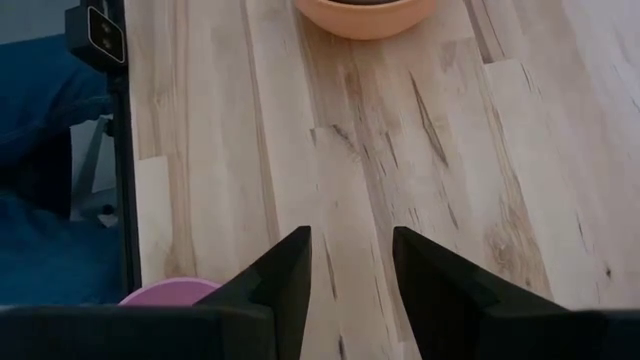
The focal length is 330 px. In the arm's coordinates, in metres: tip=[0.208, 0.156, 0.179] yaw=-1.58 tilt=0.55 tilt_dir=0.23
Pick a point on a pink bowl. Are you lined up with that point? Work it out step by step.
Pink bowl: pixel (178, 291)
Spot straight below the gripper: (363, 239)
Error right in the picture ≈ -0.136 m
Error up in the picture ≈ -0.039 m
Picture right, in the arm's axes = (cos(yaw), sin(yaw)) = (cos(-1.58), sin(-1.58)) = (-0.009, -1.000)
Picture up, in the arm's axes = (-sin(yaw), cos(yaw)) = (1.000, -0.009)
Move = error right × picture right + error up × picture up = -0.136 × (-0.009, -1.000) + (-0.039) × (1.000, -0.009) = (-0.038, 0.136) m
Goal = tip + move = (0.208, 0.156) + (-0.038, 0.136) = (0.170, 0.292) m
Distance to move = √((-0.038)² + 0.136²) = 0.141 m
Lined up (within 0.02 m)? 0.141 ≥ 0.02, so no
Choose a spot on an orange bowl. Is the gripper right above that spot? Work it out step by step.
Orange bowl: pixel (356, 21)
Spot straight below the gripper: (363, 239)
Error right in the picture ≈ -0.001 m
Error up in the picture ≈ 0.172 m
Picture right, in the arm's axes = (cos(yaw), sin(yaw)) = (cos(-1.58), sin(-1.58)) = (-0.009, -1.000)
Picture up, in the arm's axes = (-sin(yaw), cos(yaw)) = (1.000, -0.009)
Move = error right × picture right + error up × picture up = -0.001 × (-0.009, -1.000) + 0.172 × (1.000, -0.009) = (0.172, -0.001) m
Goal = tip + move = (0.208, 0.156) + (0.172, -0.001) = (0.380, 0.155) m
Distance to move = √(0.172² + (-0.001)²) = 0.172 m
Lined up (within 0.02 m)? 0.172 ≥ 0.02, so no
